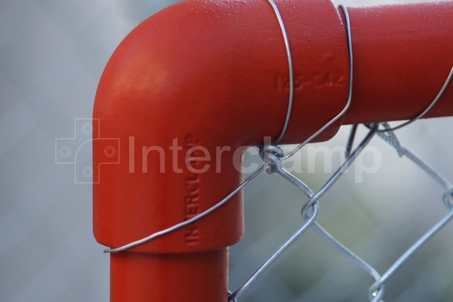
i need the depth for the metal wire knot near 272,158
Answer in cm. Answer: Looks like 20.9 cm.
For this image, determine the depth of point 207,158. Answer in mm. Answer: Around 199 mm.
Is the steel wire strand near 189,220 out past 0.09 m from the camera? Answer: Yes.
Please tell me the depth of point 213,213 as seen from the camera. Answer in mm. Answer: Around 201 mm.
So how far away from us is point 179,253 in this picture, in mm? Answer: It's 202 mm away.
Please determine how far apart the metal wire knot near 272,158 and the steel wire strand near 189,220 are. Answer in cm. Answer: Roughly 3.7 cm.
